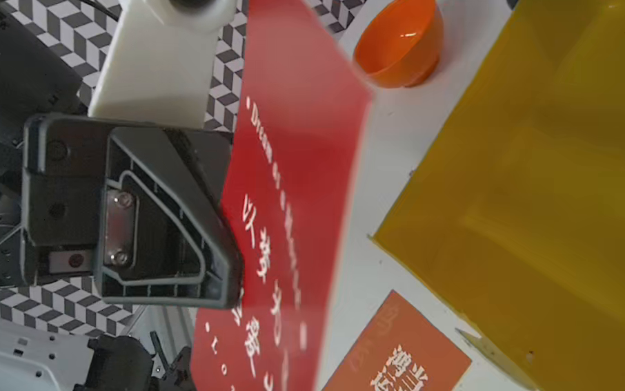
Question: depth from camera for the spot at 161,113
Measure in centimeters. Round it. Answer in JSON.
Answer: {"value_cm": 19}

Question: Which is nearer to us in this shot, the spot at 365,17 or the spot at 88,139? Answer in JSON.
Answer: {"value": "spot at 88,139"}

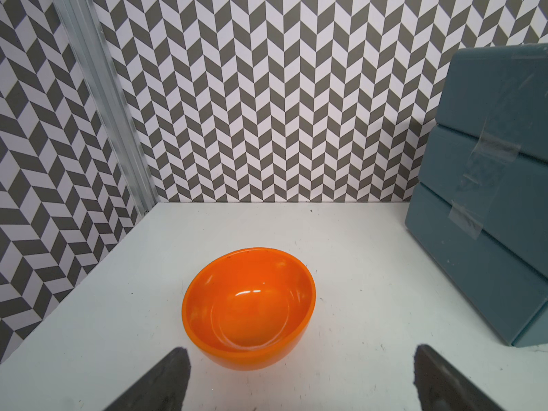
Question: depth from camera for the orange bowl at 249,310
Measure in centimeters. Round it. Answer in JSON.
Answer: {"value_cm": 25}

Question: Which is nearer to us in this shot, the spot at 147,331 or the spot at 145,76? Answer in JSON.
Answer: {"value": "spot at 147,331"}

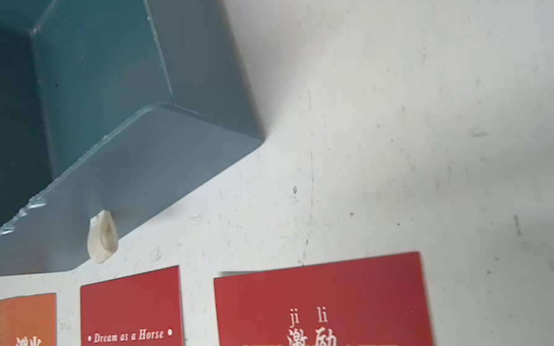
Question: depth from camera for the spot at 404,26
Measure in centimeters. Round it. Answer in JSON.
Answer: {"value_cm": 17}

